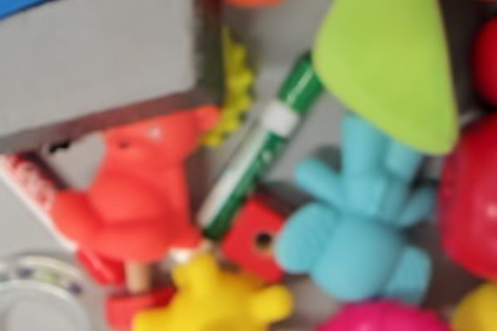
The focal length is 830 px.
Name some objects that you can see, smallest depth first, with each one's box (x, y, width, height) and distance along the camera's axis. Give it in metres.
- light blue toy figure: [275, 114, 161, 191]; 0.379 m
- green marker: [197, 53, 126, 187]; 0.394 m

